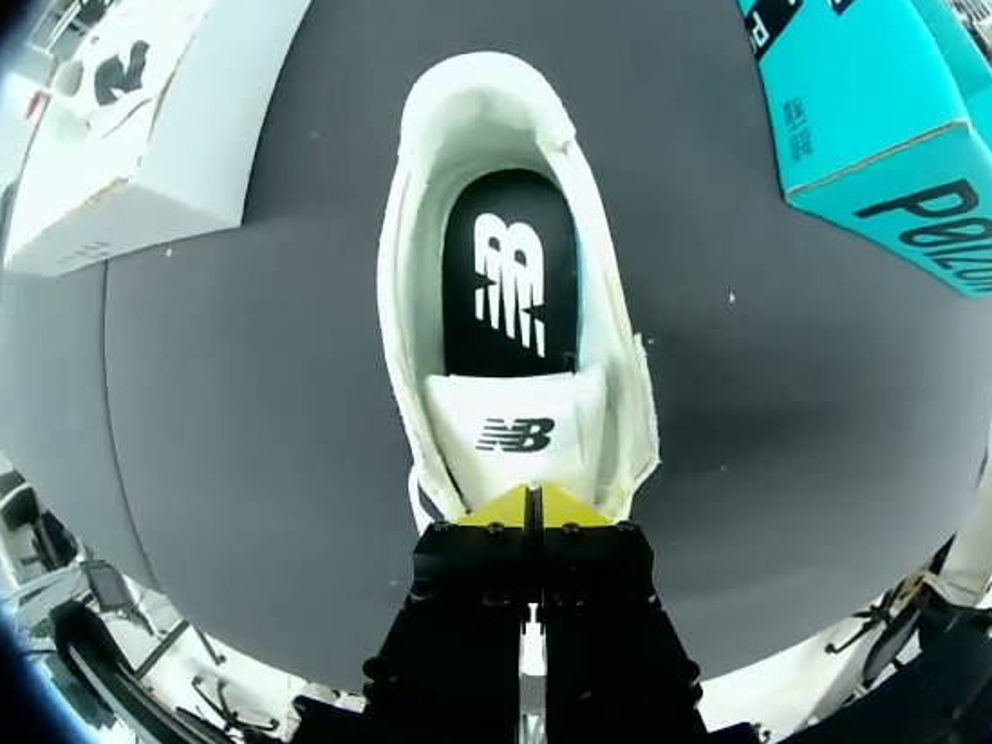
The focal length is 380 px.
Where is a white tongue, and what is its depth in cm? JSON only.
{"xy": [506, 430], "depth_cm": 11.5}
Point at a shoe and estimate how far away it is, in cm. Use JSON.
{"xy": [515, 356], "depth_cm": 16.1}
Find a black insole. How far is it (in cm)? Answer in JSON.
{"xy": [510, 239], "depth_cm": 15.3}
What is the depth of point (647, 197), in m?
0.202
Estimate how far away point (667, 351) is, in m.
0.208
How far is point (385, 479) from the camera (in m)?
0.200
